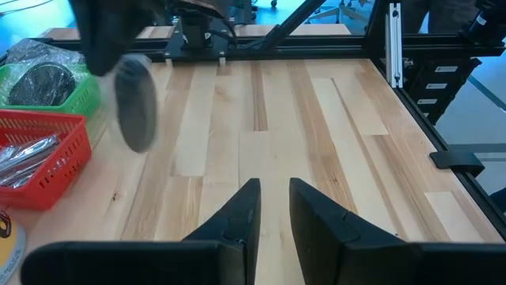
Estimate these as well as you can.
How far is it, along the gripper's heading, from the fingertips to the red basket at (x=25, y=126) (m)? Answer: 0.223 meters.
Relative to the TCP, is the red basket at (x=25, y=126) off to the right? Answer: Nope.
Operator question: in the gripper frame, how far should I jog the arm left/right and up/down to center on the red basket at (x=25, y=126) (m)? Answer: Left: 0.312 meters, then down: 0.035 meters.
